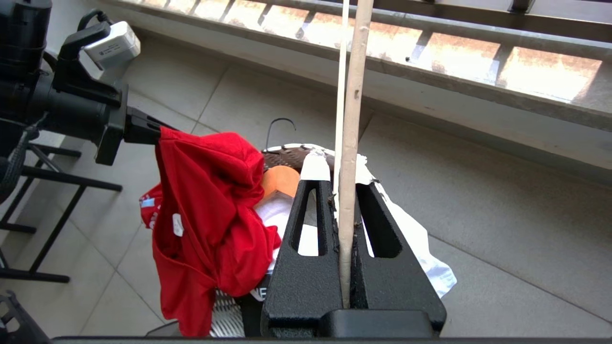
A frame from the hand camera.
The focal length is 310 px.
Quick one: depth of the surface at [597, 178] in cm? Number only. 57.6
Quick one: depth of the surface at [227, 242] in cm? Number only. 45.3
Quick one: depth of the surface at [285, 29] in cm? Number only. 67.2
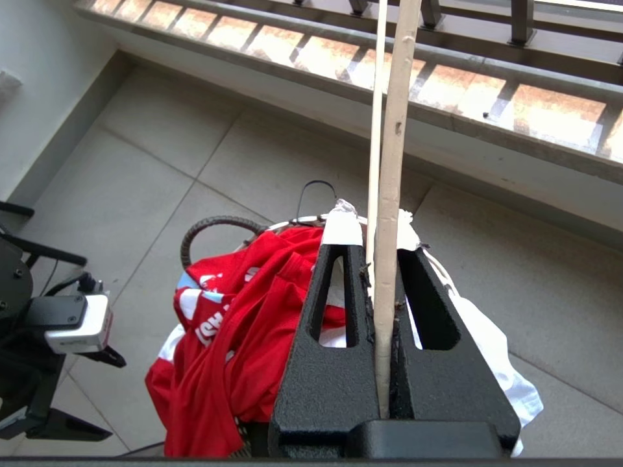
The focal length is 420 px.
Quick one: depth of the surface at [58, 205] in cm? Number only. 139.7
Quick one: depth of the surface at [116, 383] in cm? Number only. 103.1
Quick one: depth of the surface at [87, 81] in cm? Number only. 139.1
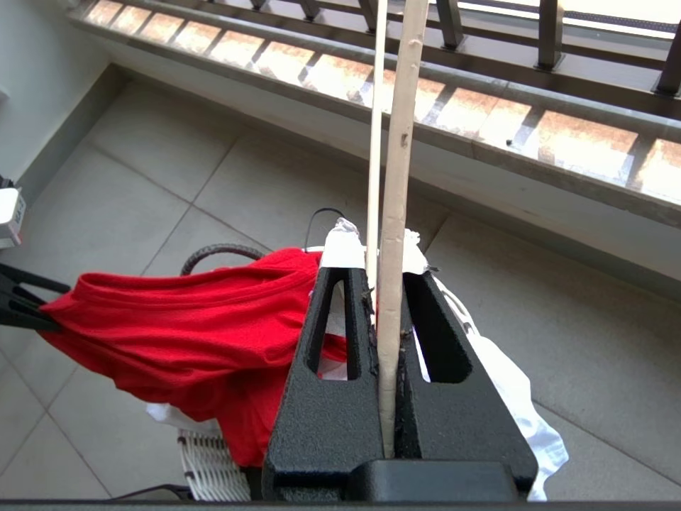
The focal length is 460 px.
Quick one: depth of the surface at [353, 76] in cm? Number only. 72.0
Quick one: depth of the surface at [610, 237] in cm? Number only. 62.5
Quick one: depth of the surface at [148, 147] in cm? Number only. 128.5
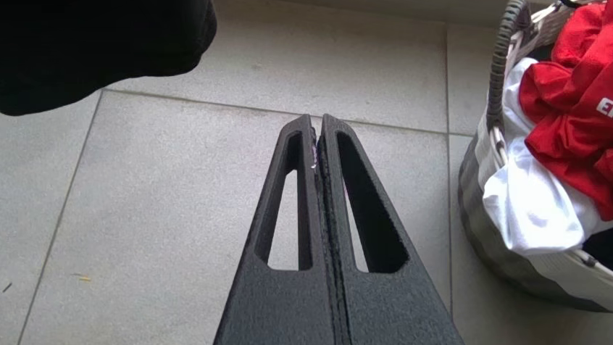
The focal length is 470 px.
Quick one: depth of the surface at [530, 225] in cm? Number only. 40.0
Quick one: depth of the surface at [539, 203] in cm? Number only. 40.5
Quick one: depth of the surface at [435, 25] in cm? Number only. 88.8
